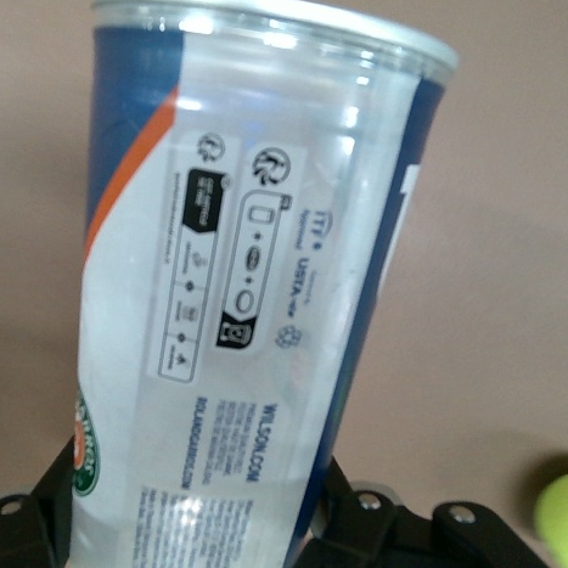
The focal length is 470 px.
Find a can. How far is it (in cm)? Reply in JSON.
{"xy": [259, 121], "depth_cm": 7.7}
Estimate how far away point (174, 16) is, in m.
0.07
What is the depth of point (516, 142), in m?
0.26
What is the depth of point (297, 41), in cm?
7.4
